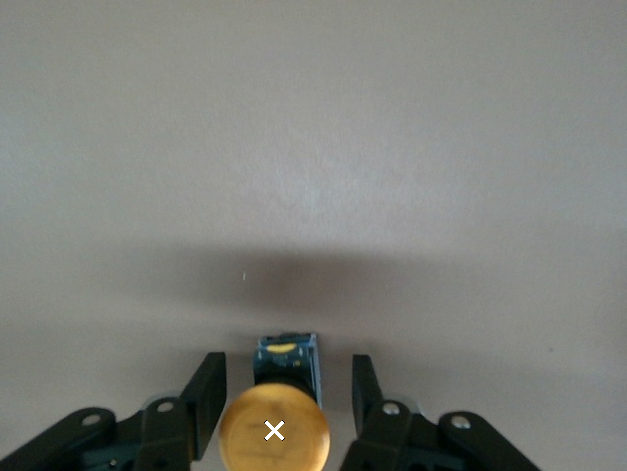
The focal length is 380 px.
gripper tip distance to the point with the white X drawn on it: 3.9 cm
